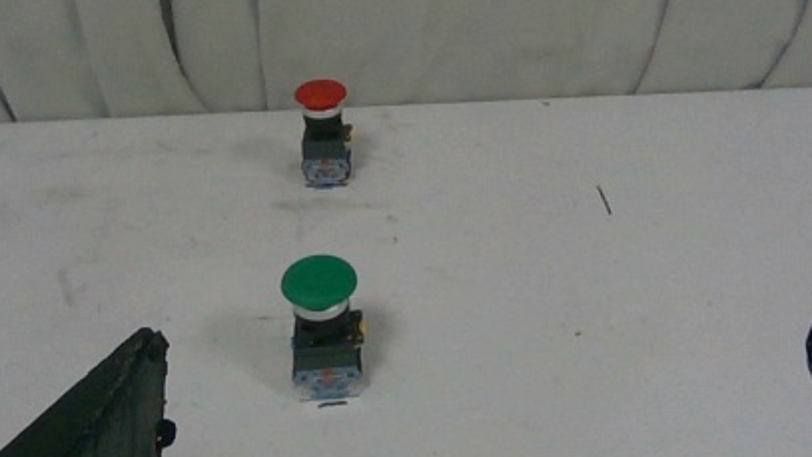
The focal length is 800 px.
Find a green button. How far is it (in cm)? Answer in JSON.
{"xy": [320, 282], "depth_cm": 39.2}
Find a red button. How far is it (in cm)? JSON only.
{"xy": [320, 94], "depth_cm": 57.8}
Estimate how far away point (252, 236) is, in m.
0.556
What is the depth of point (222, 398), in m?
0.432
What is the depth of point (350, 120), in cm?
69.8
